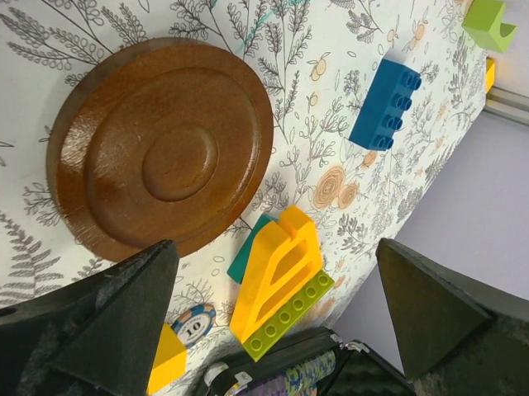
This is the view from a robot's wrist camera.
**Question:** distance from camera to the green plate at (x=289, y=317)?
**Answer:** Maybe 0.298 meters.

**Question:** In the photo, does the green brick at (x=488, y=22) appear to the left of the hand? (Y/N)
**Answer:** N

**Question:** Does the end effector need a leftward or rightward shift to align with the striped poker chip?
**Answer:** It's left for the striped poker chip.

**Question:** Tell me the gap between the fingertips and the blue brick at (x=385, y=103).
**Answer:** That's about 0.161 meters.

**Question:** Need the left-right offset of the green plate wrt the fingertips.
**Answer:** Close to 0.010 meters right.

